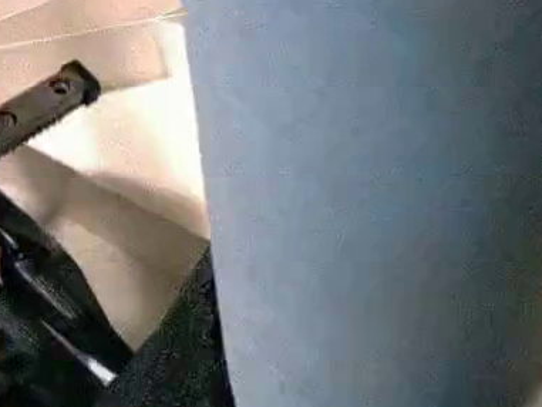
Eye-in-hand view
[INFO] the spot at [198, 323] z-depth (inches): 3
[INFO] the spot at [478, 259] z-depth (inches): 2
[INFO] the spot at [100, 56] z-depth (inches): 12
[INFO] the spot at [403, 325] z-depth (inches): 2
